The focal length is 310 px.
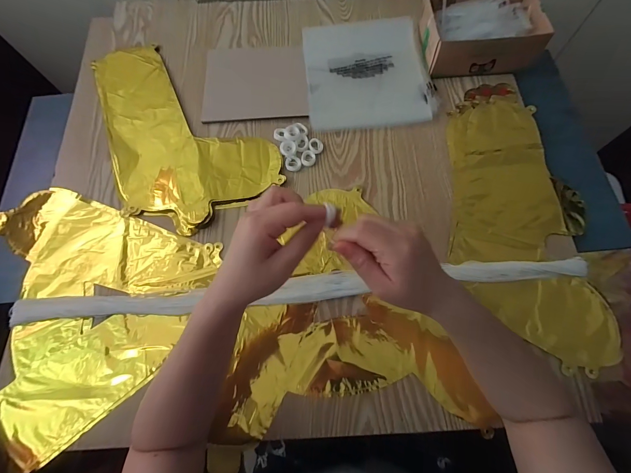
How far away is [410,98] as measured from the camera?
21.07 inches

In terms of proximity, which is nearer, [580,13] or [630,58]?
[580,13]

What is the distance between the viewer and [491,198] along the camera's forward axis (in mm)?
461

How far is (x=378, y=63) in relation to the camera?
1.849ft

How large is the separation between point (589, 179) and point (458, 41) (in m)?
0.31

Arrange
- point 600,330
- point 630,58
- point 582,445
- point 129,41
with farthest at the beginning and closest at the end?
point 630,58, point 129,41, point 600,330, point 582,445

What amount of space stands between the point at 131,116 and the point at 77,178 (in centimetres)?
13.7

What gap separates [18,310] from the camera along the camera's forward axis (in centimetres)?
44.2

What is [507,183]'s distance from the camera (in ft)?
1.53

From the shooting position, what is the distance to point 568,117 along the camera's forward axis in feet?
1.73

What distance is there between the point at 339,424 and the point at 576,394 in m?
0.30

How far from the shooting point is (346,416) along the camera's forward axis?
0.39 m

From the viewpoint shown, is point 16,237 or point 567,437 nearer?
point 567,437

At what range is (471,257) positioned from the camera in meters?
0.44

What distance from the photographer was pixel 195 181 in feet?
1.65

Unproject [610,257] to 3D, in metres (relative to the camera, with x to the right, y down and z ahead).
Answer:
(0.745, 0.053, 0.771)

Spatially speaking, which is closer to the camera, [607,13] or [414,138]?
[414,138]

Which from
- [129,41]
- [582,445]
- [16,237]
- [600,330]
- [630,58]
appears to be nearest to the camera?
[582,445]

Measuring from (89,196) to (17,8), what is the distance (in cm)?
64.1

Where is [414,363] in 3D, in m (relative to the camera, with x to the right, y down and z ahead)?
(0.128, 0.165, 0.401)

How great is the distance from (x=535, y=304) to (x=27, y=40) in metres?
1.21

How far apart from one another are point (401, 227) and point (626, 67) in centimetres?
134.2

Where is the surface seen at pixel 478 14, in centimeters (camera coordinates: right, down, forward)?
(27.5, -37.4, 51.9)
